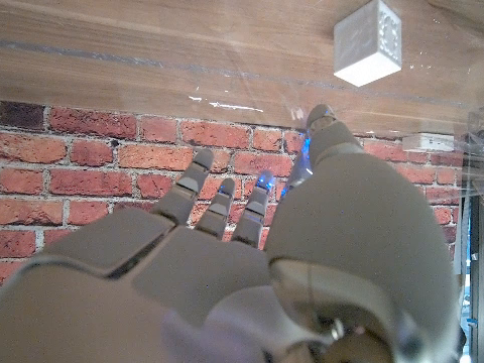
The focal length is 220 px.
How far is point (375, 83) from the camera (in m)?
0.40
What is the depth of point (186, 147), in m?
0.61
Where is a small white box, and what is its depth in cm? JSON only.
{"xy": [368, 59], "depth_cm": 23.2}
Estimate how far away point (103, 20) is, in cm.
26.2
